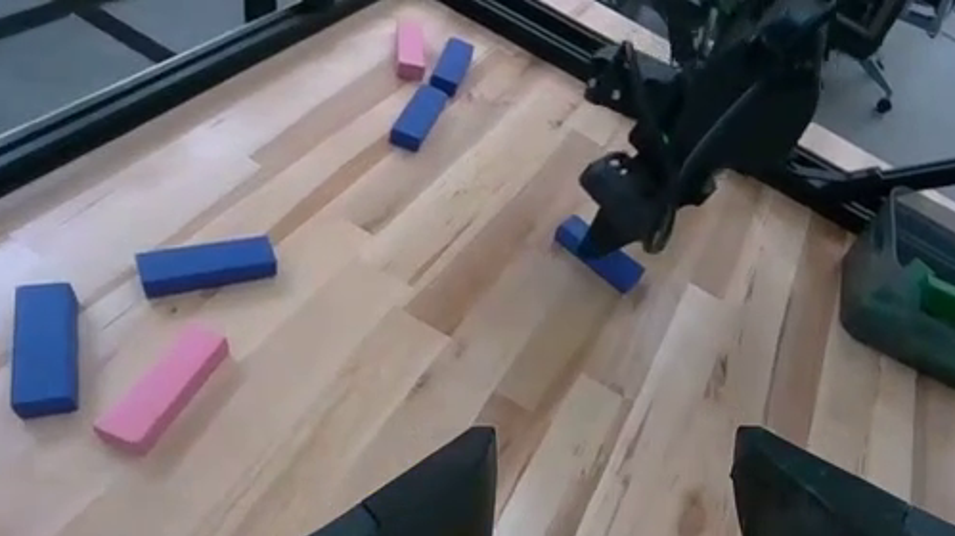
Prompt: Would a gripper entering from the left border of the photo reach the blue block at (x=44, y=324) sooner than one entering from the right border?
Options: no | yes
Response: yes

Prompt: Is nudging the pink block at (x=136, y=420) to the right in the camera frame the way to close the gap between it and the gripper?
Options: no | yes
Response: yes

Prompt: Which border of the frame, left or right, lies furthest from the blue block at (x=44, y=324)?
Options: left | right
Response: right

